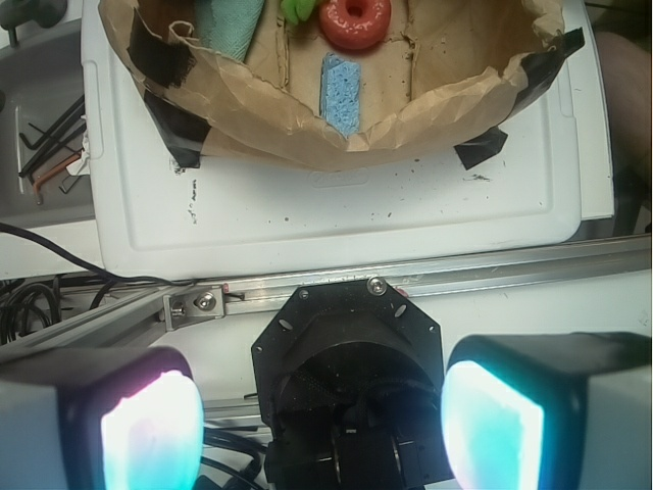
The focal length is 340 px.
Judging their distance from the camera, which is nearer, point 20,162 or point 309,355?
point 309,355

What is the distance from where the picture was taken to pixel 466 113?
144 millimetres

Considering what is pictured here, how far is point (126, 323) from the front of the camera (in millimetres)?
177

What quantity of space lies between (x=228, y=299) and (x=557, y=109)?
300mm

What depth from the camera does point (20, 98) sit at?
0.277 meters

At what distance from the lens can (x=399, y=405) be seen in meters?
0.180

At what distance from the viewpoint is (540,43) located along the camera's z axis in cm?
14.6

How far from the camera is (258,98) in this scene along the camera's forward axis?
0.139 m

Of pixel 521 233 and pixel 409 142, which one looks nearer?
pixel 409 142

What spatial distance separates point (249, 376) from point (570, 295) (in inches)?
10.83

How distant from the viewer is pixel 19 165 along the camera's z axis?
282 mm

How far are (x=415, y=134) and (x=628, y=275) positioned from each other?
26.9 centimetres

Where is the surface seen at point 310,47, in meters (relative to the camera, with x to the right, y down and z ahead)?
(0.000, -0.152, 0.247)

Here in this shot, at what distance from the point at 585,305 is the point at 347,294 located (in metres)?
0.204

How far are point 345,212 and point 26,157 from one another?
0.947 feet

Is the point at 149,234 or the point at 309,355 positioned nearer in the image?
the point at 309,355

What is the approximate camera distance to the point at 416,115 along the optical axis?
0.138 metres

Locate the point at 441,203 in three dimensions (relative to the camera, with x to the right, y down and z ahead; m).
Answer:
(0.100, -0.035, 0.256)

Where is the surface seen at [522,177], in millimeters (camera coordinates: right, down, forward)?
(165, -56, 253)

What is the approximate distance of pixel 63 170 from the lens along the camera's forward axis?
27.6 cm

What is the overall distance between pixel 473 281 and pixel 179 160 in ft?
0.800
